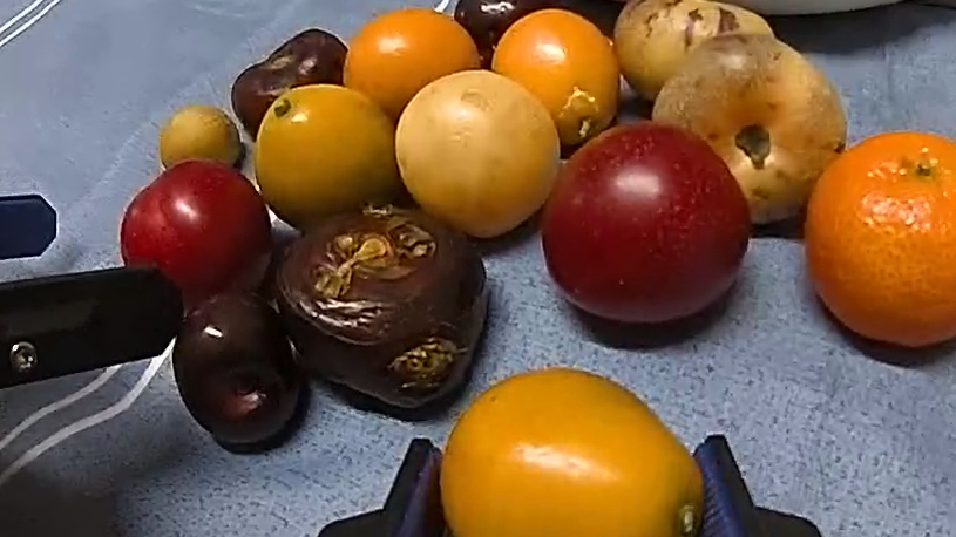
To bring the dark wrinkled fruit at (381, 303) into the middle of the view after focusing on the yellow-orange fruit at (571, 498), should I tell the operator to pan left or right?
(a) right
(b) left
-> b
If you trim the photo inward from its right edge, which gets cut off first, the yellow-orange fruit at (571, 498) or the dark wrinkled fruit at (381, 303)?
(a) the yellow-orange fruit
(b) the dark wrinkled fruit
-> a
